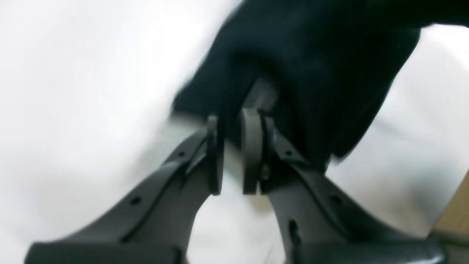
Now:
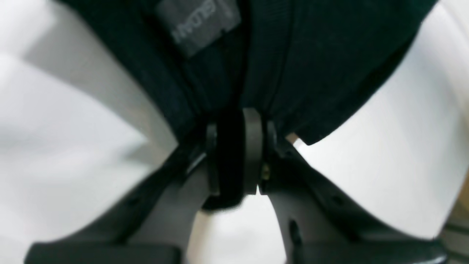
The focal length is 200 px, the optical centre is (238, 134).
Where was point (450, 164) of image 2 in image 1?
[432, 180]
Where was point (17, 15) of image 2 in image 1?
[135, 89]
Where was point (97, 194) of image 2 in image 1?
hidden
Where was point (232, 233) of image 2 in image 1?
[248, 217]
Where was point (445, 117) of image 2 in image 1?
[425, 141]
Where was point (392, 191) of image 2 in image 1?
[376, 199]
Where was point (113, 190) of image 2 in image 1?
hidden
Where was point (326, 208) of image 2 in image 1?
on the gripper
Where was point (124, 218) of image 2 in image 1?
on the gripper
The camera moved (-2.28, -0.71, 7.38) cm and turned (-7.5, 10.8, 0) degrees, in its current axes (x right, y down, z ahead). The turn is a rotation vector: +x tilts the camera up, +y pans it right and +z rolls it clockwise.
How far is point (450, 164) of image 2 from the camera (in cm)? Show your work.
In image 1: (432, 180)
Lens distortion: too large to triangulate
Estimated depth ≈ 16.8 cm
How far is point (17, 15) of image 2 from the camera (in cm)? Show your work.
In image 1: (135, 89)
Lens distortion: too large to triangulate
Estimated depth ≈ 11.1 cm
